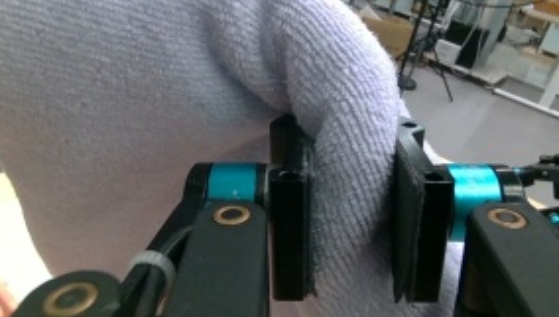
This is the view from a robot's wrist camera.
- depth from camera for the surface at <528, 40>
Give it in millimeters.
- It's 4743 millimeters away.
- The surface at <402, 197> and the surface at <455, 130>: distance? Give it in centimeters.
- About 261.1 centimeters.
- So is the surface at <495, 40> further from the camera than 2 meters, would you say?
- Yes
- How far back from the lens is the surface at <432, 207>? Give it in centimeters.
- 7.4 centimeters or so.
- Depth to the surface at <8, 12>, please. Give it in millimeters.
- 92 millimeters or so.
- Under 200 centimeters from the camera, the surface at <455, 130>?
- No
